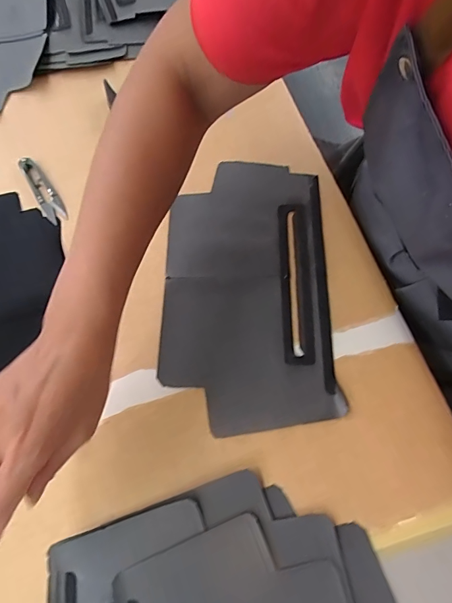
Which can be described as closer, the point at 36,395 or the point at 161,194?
the point at 36,395

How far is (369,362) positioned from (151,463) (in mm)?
218

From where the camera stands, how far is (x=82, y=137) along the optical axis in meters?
0.474

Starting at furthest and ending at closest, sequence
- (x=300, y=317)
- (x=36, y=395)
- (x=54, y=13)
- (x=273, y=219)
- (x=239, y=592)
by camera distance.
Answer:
(x=54, y=13) > (x=273, y=219) > (x=300, y=317) > (x=239, y=592) > (x=36, y=395)

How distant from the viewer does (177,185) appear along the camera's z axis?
326mm

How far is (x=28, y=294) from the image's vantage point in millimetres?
380

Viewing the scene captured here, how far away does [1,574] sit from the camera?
0.311 m

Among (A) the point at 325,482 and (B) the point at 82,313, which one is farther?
(A) the point at 325,482

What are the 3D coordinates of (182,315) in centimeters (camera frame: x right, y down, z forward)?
(-4.3, 1.4, 37.7)

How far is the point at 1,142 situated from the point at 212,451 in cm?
44.6

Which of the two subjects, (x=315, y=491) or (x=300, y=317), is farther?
(x=300, y=317)

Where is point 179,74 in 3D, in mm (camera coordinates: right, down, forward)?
(-35, -172, 285)

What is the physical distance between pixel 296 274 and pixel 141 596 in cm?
30.5

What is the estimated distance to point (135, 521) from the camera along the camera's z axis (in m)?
0.311

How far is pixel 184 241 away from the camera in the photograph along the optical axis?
40.6cm

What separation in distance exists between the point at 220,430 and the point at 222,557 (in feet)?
0.314

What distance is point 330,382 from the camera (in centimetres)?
34.4

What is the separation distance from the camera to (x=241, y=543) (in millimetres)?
303

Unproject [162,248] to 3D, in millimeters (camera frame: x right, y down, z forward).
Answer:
(-67, -56, 398)

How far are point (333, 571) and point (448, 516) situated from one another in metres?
0.102

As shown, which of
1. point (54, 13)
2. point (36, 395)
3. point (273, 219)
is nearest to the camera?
point (36, 395)

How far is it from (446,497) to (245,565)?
0.559ft

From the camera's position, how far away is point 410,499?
1.004ft
